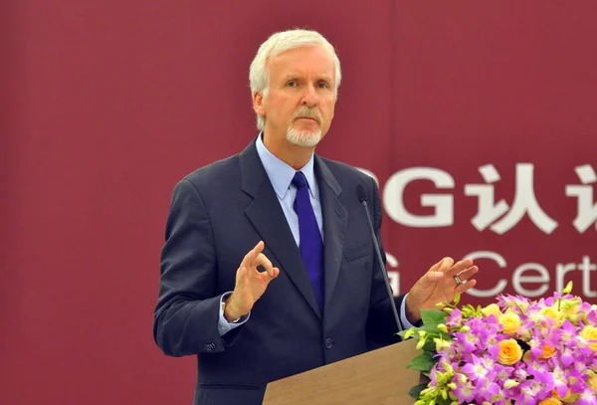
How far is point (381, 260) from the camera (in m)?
8.35
